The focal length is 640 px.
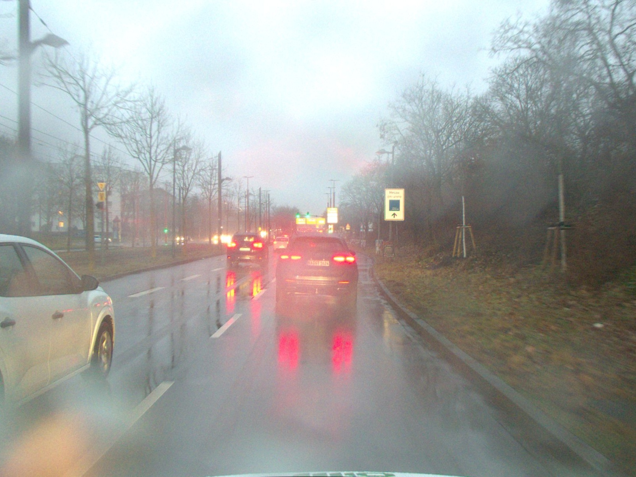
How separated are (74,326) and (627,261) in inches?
417

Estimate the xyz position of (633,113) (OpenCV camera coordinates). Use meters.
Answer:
(6.04, -2.30, 12.37)

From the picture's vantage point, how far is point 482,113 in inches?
1372

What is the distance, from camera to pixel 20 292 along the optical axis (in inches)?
175

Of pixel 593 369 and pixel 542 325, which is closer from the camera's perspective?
pixel 593 369

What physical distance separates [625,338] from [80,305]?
6840 millimetres

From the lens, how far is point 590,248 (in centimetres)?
1280

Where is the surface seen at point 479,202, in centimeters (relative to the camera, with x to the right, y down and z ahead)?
(843, -177, 3363)

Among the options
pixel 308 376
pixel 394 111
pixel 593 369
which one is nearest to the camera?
pixel 593 369

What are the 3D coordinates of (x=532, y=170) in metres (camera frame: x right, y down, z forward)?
(7.84, -2.38, 23.59)

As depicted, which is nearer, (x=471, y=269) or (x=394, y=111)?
(x=471, y=269)

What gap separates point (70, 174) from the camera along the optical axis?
27194 millimetres

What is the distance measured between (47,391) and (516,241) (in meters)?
18.8

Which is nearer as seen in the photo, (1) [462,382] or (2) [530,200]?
(1) [462,382]

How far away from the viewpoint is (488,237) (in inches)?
1052

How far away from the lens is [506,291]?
1432 centimetres

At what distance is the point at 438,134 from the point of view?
35599mm

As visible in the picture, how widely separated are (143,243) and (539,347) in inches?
884

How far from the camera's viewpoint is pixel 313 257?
45.0 ft

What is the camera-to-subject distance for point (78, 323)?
574 centimetres

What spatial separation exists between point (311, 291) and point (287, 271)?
65 cm

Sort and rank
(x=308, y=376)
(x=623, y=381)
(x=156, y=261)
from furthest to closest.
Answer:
(x=156, y=261) > (x=308, y=376) > (x=623, y=381)

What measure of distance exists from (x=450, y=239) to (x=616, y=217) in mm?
18530
